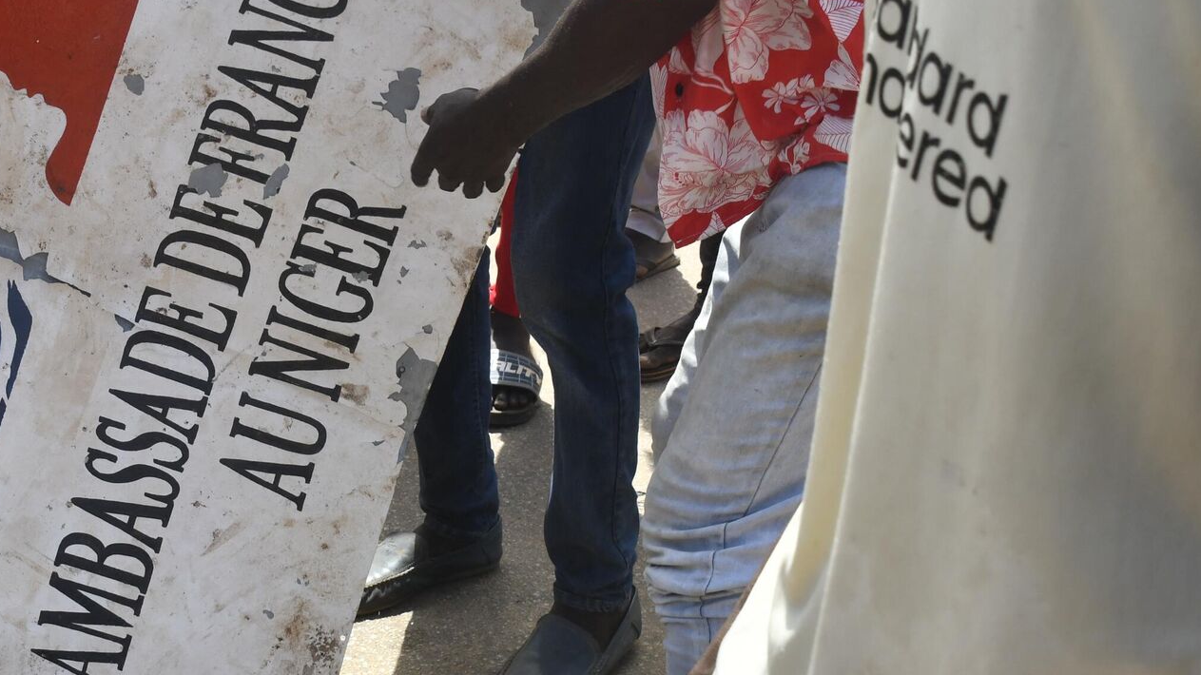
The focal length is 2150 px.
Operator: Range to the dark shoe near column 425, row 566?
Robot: 3.15 meters
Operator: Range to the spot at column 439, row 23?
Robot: 2.55 meters
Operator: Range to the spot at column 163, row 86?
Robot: 2.62 meters
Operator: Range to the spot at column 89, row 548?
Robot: 2.63 meters
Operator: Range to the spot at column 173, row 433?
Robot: 2.62 meters
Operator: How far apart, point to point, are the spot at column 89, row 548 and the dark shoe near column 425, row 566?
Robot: 0.67 meters
